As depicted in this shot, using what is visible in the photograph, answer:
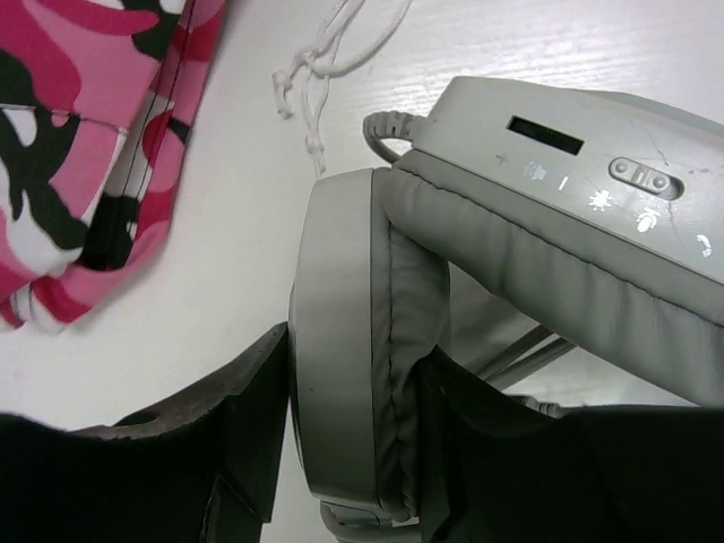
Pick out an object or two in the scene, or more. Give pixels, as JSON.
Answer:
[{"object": "white cord", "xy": [328, 45]}]

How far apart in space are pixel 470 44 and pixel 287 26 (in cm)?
8.2

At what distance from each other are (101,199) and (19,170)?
0.03 meters

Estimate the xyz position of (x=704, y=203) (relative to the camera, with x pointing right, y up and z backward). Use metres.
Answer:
(0.071, 0.015, -0.093)

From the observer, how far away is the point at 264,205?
0.21 meters

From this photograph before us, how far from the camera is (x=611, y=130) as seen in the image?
0.10 metres

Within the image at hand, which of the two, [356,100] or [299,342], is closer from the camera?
[299,342]

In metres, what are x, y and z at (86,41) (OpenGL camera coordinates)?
(-0.114, 0.096, -0.182)

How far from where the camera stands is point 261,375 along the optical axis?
0.10m

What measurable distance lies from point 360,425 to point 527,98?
8.9 cm

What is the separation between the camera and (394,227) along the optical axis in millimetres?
118

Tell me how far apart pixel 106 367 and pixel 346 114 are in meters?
0.18

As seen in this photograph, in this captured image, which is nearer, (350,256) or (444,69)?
(350,256)

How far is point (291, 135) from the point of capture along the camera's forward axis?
0.21 m

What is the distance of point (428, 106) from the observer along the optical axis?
198mm

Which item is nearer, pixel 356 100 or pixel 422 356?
pixel 422 356

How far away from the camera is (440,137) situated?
112 millimetres

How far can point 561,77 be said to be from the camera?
0.622 ft
